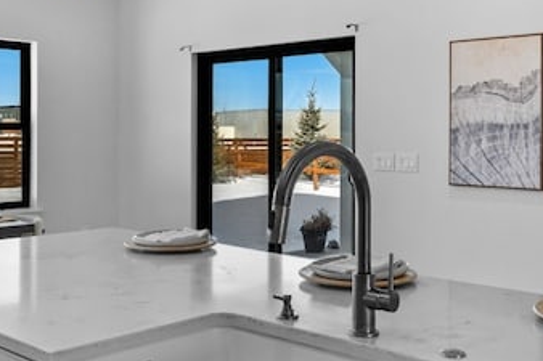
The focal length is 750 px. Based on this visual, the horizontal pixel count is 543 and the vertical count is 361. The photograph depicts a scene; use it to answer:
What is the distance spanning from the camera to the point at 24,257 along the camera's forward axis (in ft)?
7.44

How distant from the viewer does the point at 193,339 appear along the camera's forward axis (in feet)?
4.91

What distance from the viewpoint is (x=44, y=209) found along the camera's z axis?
592cm

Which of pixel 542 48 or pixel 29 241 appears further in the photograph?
pixel 542 48

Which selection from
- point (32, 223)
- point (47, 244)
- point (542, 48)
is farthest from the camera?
point (32, 223)

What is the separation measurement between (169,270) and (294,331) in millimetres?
703

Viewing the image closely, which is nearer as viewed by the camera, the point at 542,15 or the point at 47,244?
the point at 47,244

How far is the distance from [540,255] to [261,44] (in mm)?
2454

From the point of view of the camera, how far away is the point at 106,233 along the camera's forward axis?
2839 millimetres

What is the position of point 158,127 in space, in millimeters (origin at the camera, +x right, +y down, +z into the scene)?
(-919, -429, 6071)

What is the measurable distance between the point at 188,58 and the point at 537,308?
15.3 ft

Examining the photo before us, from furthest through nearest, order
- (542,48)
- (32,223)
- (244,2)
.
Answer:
(244,2), (32,223), (542,48)

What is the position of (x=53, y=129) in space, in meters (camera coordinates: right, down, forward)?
(-1.73, -0.41, 5.96)

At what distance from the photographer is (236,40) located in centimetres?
545

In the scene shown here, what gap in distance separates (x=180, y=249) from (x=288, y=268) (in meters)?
0.41

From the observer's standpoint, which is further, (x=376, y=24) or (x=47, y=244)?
(x=376, y=24)

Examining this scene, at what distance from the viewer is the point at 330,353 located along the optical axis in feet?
4.46

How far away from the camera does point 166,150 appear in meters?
6.01

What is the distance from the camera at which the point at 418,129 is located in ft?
14.5

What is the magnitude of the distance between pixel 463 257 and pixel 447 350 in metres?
3.05

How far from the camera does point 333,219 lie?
5.00 metres

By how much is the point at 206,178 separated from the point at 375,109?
5.77ft

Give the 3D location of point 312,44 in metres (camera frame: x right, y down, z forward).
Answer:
(0.28, -0.93, 5.11)
